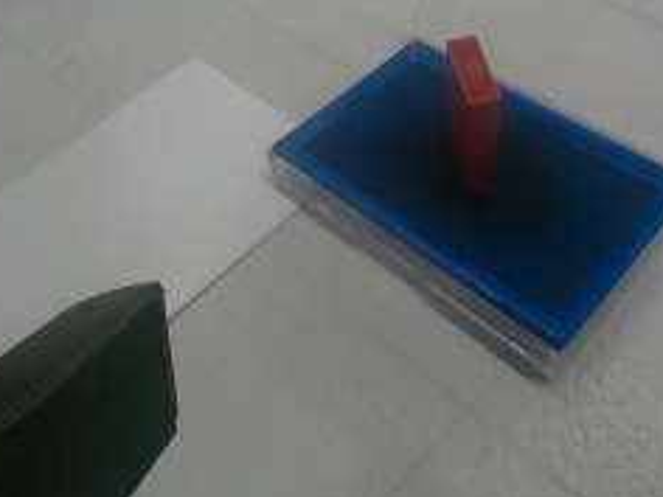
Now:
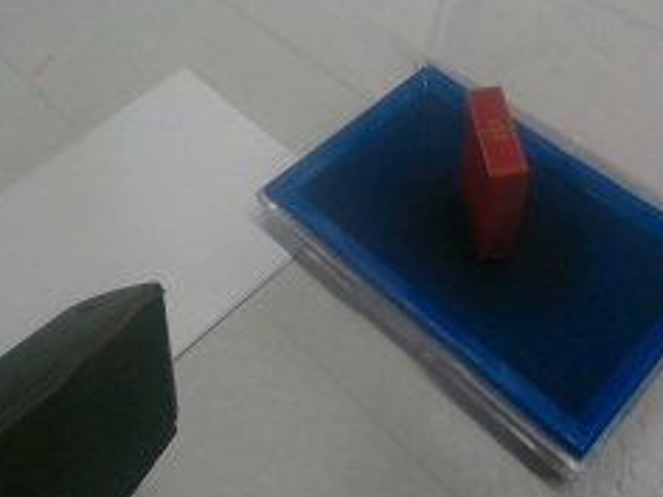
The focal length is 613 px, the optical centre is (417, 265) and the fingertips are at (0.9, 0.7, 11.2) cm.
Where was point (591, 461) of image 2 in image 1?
[573, 360]
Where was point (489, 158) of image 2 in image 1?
[468, 91]
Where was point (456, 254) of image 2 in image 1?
[446, 191]
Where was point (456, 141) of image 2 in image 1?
[441, 98]
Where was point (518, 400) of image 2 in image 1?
[506, 308]
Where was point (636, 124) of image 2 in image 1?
[601, 80]
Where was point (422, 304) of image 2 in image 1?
[418, 233]
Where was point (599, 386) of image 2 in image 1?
[576, 291]
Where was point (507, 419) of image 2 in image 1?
[497, 329]
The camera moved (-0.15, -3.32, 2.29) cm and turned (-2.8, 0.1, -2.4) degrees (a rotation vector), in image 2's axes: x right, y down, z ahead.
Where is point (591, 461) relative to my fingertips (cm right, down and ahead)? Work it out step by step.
Match in image 1: (573, 360)
Lens distortion: small
With the camera's turn undone = (573, 360) rotated by (2.8, -0.1, 2.4) degrees = (567, 336)
Shift in y = 336 − 461 = -125 px
Pixels from centre = 336 − 265 = 71 px
Depth = (focal length × move down − pixels from centre × move ahead) ÷ shift = (613 × (-3.32) − 71 × 2.29) ÷ (-125) = (-2035.16 − 162.59) ÷ (-125) = -2197.75 ÷ (-125) = 17.6 cm
Right of the camera = (x − centre x) × depth ÷ focal length = (591 − 417) × 17.6 ÷ 613 = 5.0 cm
Down from the camera = (y − centre y) × depth ÷ focal length = (461 − 265) × 17.6 ÷ 613 = 5.6 cm
From the fingertips = (right, down, depth) − fingertips = (5.0, 5.6, 17.6) − (0.9, 0.7, 11.2) = (4.1, 4.9, 6.4) cm
Between the fingers? no
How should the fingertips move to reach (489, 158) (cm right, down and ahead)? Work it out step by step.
Match in image 1: (468, 91)
Lens distortion: small
With the camera's turn undone = (468, 91) rotated by (2.8, -0.1, 2.4) degrees = (476, 61)
Shift in y = 61 − 158 = -97 px
Pixels from centre = 61 − 265 = -204 px
Depth = (focal length × move down − pixels from centre × move ahead) ÷ shift = (613 × (-3.32) − (-204) × 2.29) ÷ (-97) = (-2035.16 − (-467.16)) ÷ (-97) = -1568 ÷ (-97) = 16.2 cm
Right of the camera = (x − centre x) × depth ÷ focal length = (489 − 417) × 16.2 ÷ 613 = 1.9 cm
Down from the camera = (y − centre y) × depth ÷ focal length = (158 − 265) × 16.2 ÷ 613 = -2.8 cm
From the fingertips = (right, down, depth) − fingertips = (1.9, -2.8, 16.2) − (0.9, 0.7, 11.2) = (1.0, -3.5, 5.0) cm
Between the fingers? no
